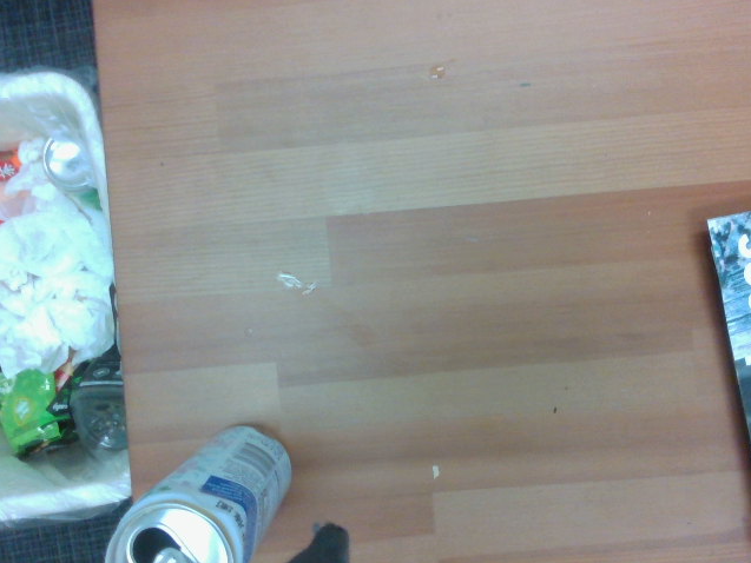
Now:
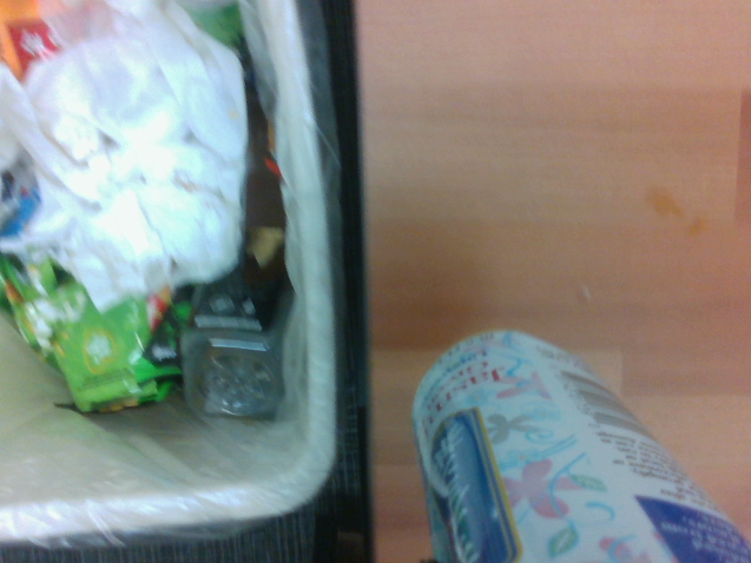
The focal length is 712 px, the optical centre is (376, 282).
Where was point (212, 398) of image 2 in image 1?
[98, 437]
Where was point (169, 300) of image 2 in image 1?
[70, 373]
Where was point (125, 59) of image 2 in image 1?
[42, 223]
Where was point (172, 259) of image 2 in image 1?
[69, 346]
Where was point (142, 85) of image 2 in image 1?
[52, 238]
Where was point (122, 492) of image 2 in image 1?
[17, 491]
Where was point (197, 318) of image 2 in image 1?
[82, 382]
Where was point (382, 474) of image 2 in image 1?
[136, 449]
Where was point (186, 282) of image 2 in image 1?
[81, 360]
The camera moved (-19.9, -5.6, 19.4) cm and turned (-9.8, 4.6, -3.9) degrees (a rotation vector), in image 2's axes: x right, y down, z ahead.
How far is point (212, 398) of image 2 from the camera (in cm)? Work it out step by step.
In image 1: (98, 437)
Lens distortion: small
Corrected for the turn = (98, 437) rotated by (9.8, -4.6, 3.9) degrees = (30, 295)
Disparity in x = 30 - 212 = -182 px
Pixels from centre = 30 - 376 = -346 px
Depth = (focal length · move right - pixels from centre · move ahead) / disparity = (712 · (-19.9) - (-346) · 19.4) / (-182) = (-14168.8 - (-6712.4)) / (-182) = -7456.4 / (-182) = 41.0 cm
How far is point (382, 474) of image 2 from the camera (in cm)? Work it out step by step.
In image 1: (136, 449)
Lens distortion: small
Corrected for the turn = (136, 449) rotated by (9.8, -4.6, 3.9) degrees = (70, 309)
Disparity in x = 70 - 382 = -312 px
Pixels from centre = 70 - 376 = -306 px
Depth = (focal length · move right - pixels from centre · move ahead) / disparity = (712 · (-19.9) - (-306) · 19.4) / (-312) = (-14168.8 - (-5936.4)) / (-312) = -8232.4 / (-312) = 26.4 cm
